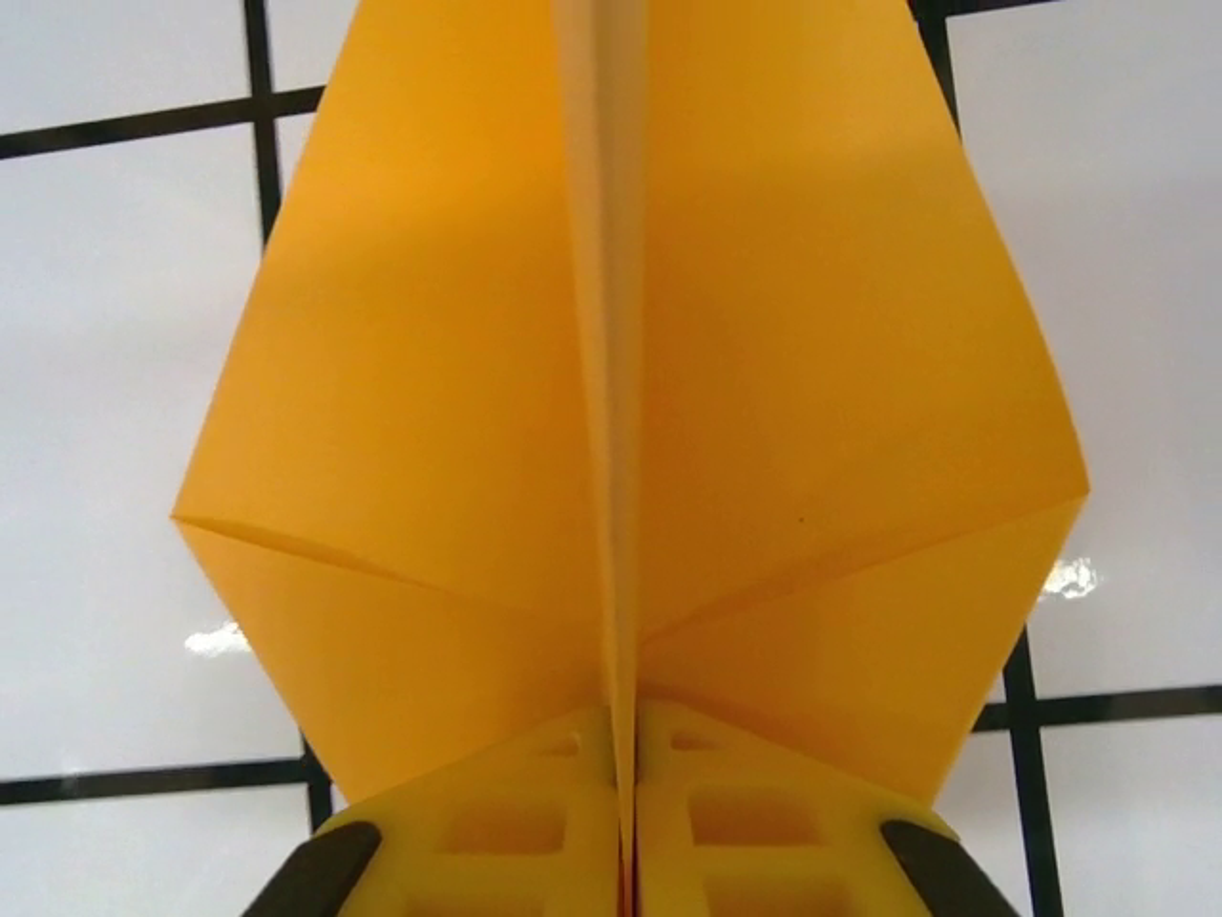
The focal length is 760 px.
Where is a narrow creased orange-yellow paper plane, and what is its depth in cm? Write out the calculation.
Position in the image: (701, 256)
Edges: (205, 425), (1070, 425)
Apparent size = 1070 − 205 = 865 px
Actual size ≈ 12.2 cm
Depth = focal length × actual size / apparent size = 760 × 12.2 / 865 = 10.7 cm
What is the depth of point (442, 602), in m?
0.103
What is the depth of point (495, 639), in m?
0.102
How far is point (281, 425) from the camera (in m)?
0.107
